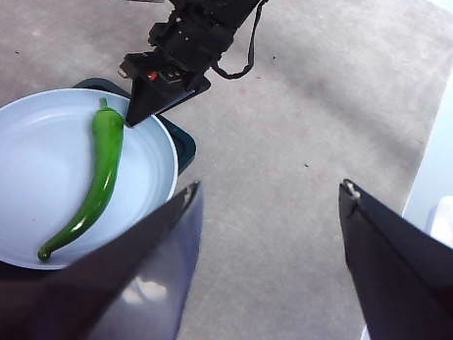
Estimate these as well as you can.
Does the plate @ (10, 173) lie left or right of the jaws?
left
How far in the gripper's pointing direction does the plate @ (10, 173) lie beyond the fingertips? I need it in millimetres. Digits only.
282
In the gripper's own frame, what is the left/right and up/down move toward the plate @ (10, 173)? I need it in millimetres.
left 257; down 144
